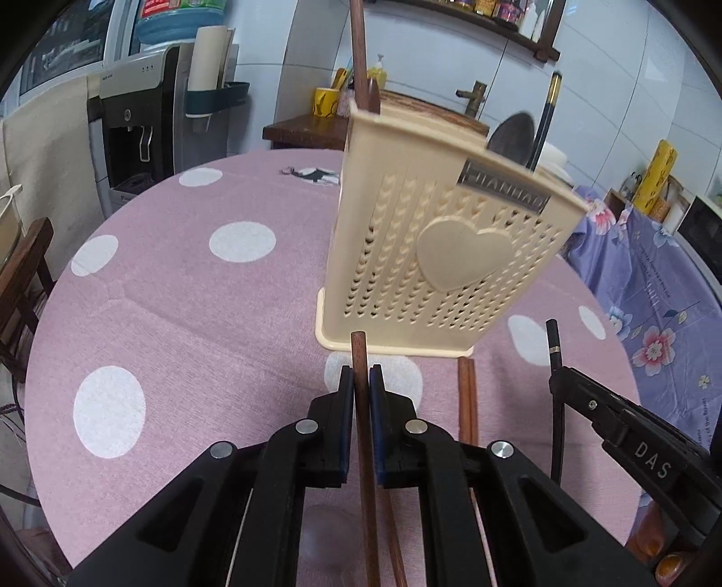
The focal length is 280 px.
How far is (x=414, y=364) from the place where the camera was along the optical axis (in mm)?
201

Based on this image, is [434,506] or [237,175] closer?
[434,506]

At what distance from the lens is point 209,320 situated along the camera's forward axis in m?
0.185

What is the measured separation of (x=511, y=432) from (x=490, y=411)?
2.7cm

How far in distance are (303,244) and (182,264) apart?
0.122 m

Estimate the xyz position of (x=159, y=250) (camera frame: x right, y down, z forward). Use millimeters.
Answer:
(-201, -53, 219)

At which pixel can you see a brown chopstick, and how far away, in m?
[360, 361], 0.131 m

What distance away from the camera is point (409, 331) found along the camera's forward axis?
189 mm

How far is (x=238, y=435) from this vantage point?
138 mm

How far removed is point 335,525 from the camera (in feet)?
0.378

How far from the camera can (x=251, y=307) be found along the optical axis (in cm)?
20.3

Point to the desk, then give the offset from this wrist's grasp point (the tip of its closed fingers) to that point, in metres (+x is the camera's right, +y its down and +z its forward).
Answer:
(190, 316), offset (-0.131, -0.025, 0.052)

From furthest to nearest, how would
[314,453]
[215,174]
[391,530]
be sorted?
[215,174]
[391,530]
[314,453]

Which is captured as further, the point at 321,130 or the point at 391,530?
the point at 321,130

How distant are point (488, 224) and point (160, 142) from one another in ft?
2.278

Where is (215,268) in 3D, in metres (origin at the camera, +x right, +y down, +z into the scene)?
(-0.130, -0.031, 0.221)

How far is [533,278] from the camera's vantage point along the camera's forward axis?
0.501 feet

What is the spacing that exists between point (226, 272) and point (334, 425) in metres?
0.190

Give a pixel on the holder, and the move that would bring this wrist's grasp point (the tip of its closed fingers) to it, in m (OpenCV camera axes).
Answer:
(433,253), offset (0.036, -0.060, 0.003)

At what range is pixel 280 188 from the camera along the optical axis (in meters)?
0.345
